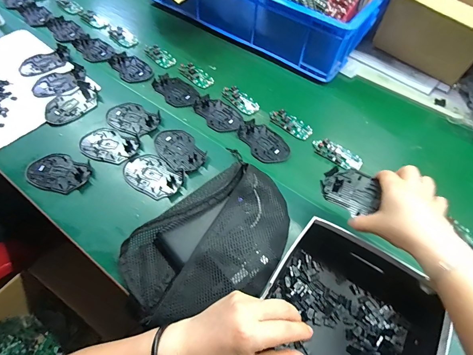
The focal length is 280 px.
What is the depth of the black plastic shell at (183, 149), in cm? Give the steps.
Opposite edges: (159, 132), (197, 170)
Physical size ≈ 10.4 cm
Size in pixels = √((197 − 159)² + (170 − 132)²) = 54 px
Depth = focal length × physical size / size in pixels = 280 × 10.4 / 54 = 53.9 cm
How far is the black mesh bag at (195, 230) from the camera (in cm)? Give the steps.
Opposite edges: (137, 312), (280, 191)
Physical size ≈ 28.5 cm
Size in pixels = √((280 − 137)² + (312 − 191)²) = 187 px
Depth = focal length × physical size / size in pixels = 280 × 28.5 / 187 = 42.7 cm
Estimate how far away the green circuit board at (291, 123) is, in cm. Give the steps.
Opposite edges: (271, 111), (309, 136)
Physical size ≈ 9.6 cm
Size in pixels = √((309 − 271)² + (136 − 111)²) = 45 px
Depth = focal length × physical size / size in pixels = 280 × 9.6 / 45 = 59.7 cm
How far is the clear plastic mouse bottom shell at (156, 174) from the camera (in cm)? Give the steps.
Opposite edges: (127, 161), (177, 192)
Physical size ≈ 10.8 cm
Size in pixels = √((177 − 127)² + (192 − 161)²) = 59 px
Depth = focal length × physical size / size in pixels = 280 × 10.8 / 59 = 51.3 cm
